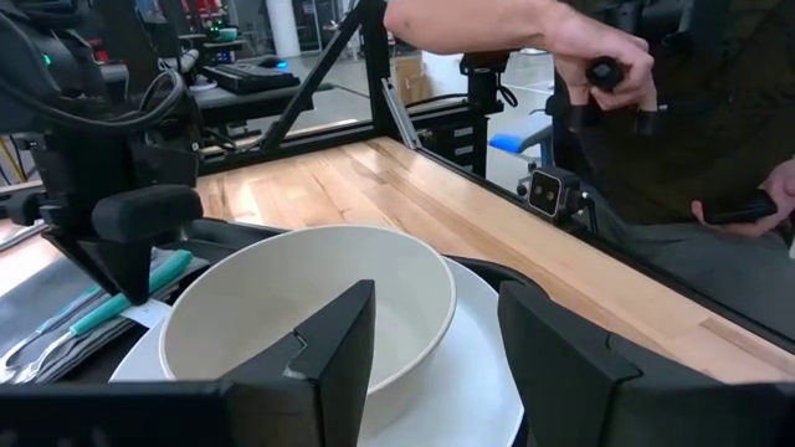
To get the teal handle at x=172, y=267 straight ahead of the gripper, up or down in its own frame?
down
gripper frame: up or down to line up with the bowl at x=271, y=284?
down
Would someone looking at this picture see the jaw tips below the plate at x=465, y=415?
No
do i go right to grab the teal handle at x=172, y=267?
No
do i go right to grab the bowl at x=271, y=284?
No
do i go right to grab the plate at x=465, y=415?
Yes
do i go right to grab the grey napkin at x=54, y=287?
No
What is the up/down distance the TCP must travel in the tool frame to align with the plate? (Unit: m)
down by 0.135
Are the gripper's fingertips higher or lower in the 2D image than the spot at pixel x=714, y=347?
Higher
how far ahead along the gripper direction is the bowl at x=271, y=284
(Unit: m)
0.184
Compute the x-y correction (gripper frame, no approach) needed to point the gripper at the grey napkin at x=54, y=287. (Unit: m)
left by 0.345, then down by 0.130
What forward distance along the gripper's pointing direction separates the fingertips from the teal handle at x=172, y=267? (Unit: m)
0.244
